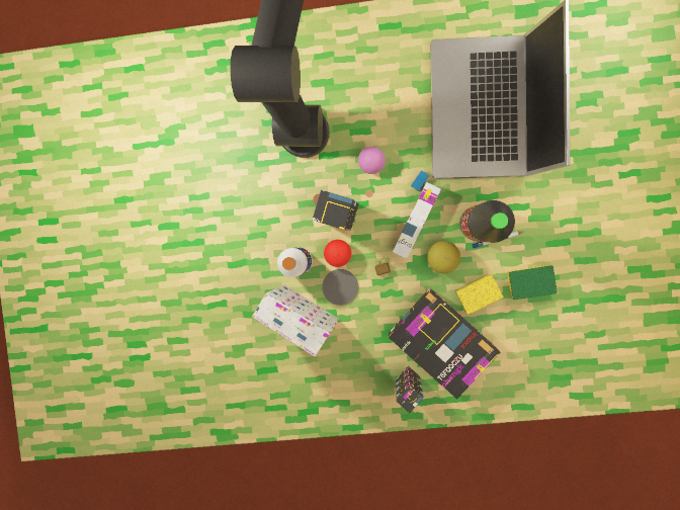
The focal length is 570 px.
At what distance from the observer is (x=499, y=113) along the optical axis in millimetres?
1391

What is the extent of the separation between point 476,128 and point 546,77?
0.201m

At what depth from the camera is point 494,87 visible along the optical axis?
1.390 meters

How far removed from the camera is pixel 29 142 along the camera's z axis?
59.90 inches

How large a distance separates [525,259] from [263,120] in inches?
29.21

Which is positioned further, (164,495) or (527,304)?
(164,495)

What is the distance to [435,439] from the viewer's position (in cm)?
213.8

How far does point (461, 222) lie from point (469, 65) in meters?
0.385

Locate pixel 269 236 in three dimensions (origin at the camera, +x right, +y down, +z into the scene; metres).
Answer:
(-0.179, -0.048, 1.469)

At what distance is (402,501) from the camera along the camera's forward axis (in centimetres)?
215.9

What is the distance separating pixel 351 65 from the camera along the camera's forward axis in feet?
4.701

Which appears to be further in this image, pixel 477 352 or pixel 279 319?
pixel 477 352

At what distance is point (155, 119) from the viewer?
148.7 cm

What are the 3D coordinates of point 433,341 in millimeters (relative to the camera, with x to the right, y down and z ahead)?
(224, 207, 1372)

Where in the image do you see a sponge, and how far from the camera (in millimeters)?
(531,282), 1384 millimeters

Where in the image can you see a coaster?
(340, 286)

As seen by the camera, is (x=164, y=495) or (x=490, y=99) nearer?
(x=490, y=99)

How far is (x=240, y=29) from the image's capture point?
4.780ft

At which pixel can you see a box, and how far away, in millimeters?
(409, 390), 1254 millimeters

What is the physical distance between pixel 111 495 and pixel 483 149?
76.27 inches
